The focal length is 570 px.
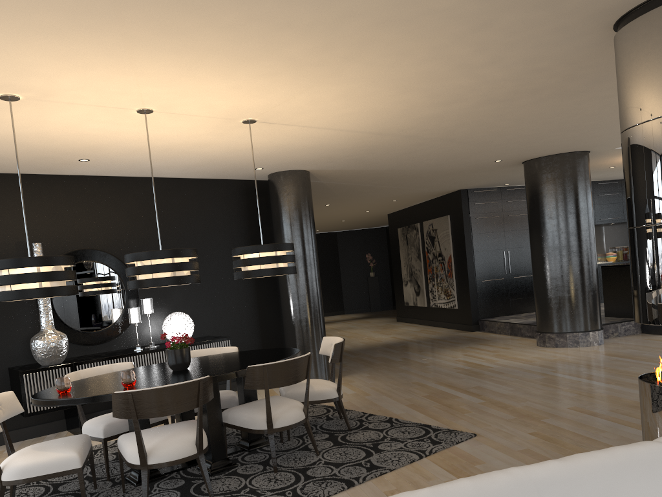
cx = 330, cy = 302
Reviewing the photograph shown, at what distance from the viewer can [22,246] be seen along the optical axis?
590 centimetres

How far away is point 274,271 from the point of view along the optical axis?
4642mm

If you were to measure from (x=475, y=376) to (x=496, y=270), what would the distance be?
4.80 meters

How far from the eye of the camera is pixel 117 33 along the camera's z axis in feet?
9.71

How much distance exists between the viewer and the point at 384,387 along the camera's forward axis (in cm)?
667

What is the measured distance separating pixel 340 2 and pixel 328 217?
10.8 metres

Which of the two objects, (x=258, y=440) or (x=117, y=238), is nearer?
(x=258, y=440)

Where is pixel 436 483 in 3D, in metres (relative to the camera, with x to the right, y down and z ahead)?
(0.67, 1.14, 3.62)

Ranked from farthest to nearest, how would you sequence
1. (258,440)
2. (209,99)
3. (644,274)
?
1. (258,440)
2. (209,99)
3. (644,274)

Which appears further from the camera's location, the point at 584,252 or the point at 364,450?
the point at 584,252

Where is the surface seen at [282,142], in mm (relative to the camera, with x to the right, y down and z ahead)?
(-486, -1603, 5680)

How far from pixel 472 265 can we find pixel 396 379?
182 inches

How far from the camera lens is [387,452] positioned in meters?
4.28

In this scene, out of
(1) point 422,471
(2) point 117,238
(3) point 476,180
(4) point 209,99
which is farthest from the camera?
(3) point 476,180

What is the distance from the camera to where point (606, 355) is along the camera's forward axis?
7.28 m

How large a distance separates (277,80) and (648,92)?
2294 millimetres

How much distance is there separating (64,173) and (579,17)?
16.8 ft

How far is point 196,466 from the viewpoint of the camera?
4384mm

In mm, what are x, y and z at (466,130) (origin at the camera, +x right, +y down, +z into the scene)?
(1418, -1808, 5975)

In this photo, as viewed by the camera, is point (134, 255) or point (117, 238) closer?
point (134, 255)

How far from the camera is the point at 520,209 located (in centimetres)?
1119

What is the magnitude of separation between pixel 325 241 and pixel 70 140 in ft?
45.8

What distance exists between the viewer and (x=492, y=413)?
5102mm
